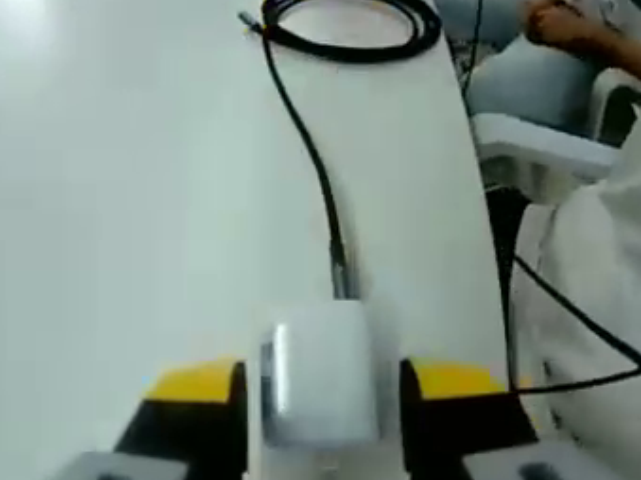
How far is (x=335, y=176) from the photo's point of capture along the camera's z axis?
0.204 metres

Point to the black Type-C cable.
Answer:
(312, 152)

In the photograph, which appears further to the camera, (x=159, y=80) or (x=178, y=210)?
(x=159, y=80)

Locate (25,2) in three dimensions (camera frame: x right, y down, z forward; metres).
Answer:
(-0.478, -0.355, 0.419)

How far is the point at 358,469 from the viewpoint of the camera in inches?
5.07

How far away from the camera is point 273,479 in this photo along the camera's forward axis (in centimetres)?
12.7

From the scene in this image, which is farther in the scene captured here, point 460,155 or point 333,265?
point 460,155

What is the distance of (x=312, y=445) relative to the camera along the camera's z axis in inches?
3.78

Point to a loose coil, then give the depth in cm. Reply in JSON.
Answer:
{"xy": [356, 23], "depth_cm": 29.6}

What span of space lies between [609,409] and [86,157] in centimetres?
42.2

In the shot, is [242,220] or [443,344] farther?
[242,220]

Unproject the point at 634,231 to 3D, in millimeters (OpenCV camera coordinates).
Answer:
(275, 5, 271)

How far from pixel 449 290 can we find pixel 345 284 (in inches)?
1.85

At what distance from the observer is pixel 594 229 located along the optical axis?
32.3cm

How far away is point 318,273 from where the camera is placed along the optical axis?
17.4 cm

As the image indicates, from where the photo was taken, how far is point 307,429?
9.7cm

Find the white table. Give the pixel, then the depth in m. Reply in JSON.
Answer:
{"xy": [44, 199], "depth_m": 0.200}

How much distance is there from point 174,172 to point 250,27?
161mm

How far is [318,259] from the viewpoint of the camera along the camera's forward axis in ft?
0.584

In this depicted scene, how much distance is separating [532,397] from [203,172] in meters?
0.329

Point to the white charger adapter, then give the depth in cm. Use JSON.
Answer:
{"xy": [318, 403], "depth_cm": 10.1}
